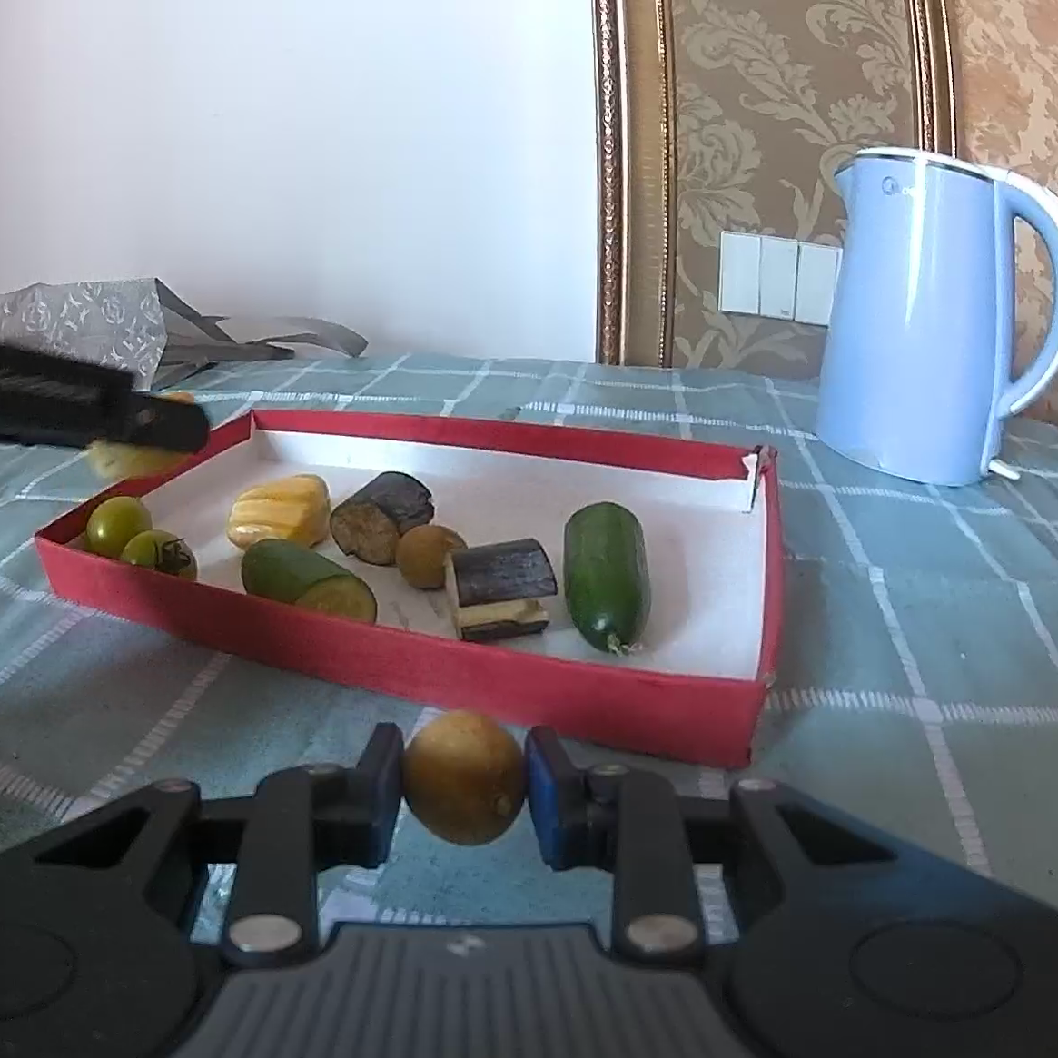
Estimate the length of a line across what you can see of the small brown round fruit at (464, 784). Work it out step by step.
Real size ≈ 2.7 cm
Edge pixels: (464, 711), (464, 844)
Apparent size = 844 - 711 = 133 px
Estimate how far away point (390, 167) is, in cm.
73.2
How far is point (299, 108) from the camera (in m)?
0.71
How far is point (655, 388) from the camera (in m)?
0.56
